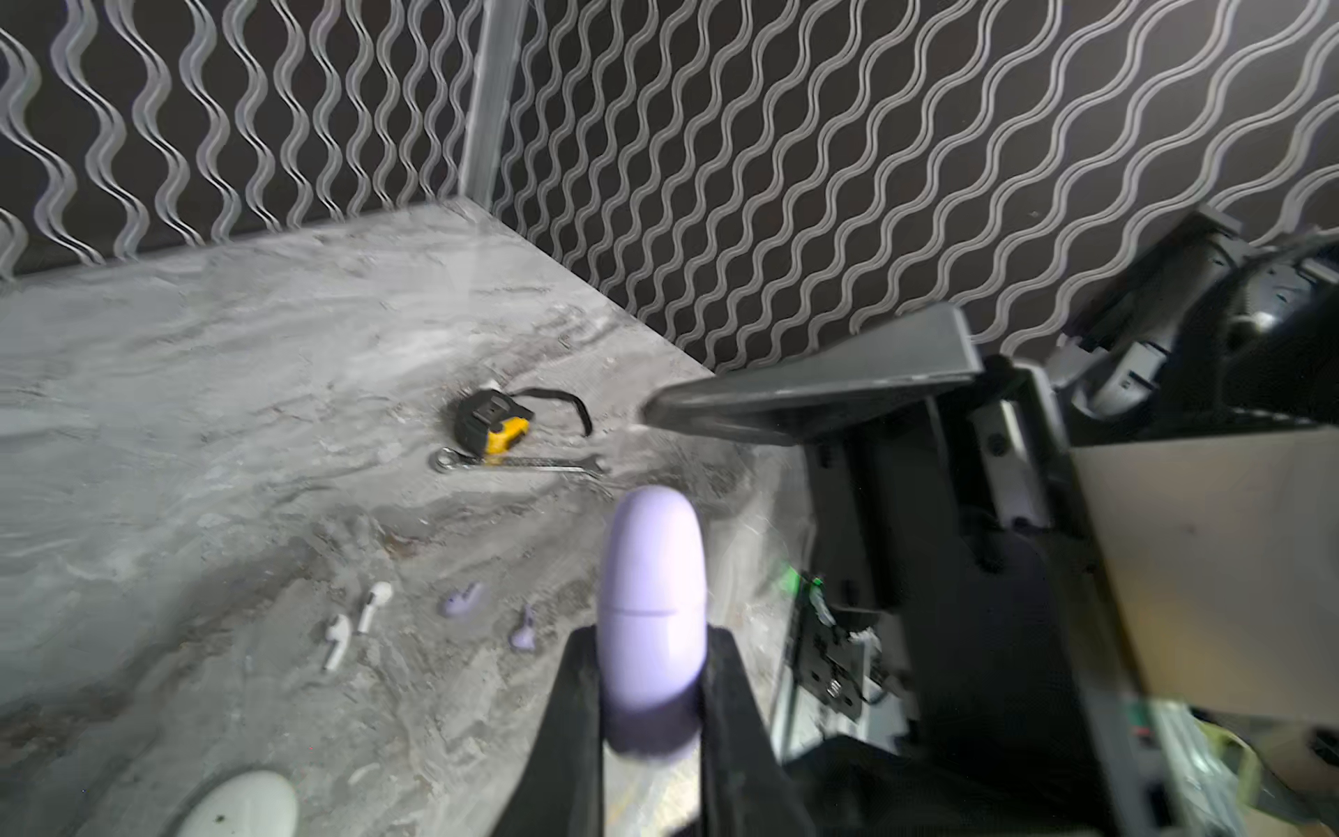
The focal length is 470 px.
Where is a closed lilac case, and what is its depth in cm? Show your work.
Position in the image: (656, 566)
Edges: (597, 619), (708, 624)
Size in the image = √((708 − 597)² + (624 − 619)²) = 111 px
Physical size ≈ 1.9 cm
Distance = focal length × physical size ÷ size in the image = 470 × 1.9 ÷ 111 = 8.0 cm
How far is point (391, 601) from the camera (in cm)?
34.4
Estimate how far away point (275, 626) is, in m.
0.307
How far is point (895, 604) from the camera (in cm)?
13.2
